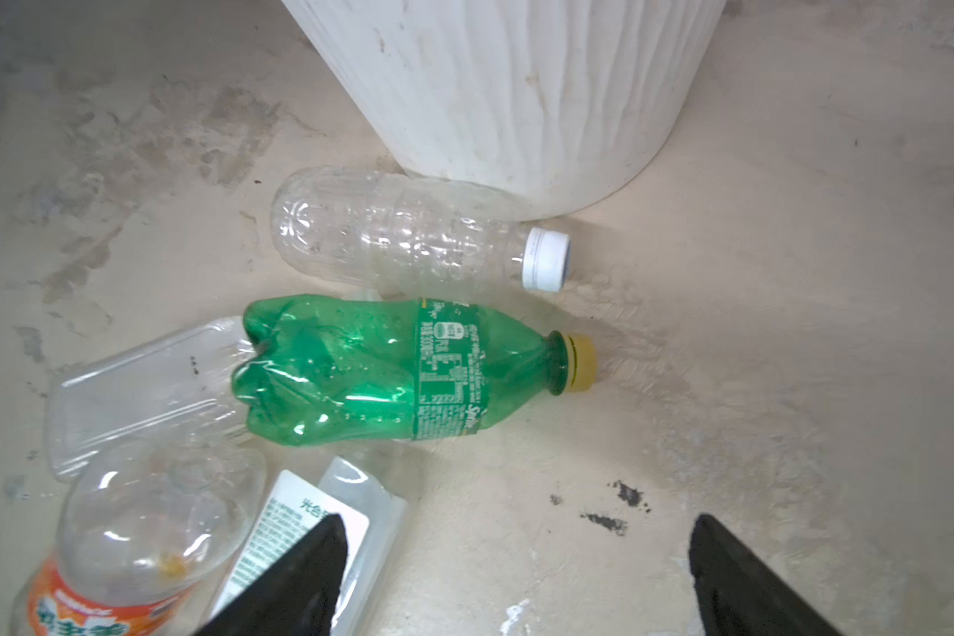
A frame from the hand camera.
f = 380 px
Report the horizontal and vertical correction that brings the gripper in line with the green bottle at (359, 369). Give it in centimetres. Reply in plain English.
The sideways and vertical offset from the gripper's axis to the green bottle at (359, 369) is 6.4 cm to the left and 0.4 cm up.
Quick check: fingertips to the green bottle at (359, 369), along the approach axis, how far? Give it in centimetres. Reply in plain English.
Along the gripper's pointing direction, the green bottle at (359, 369) lies ahead of the fingertips by 7.2 cm.
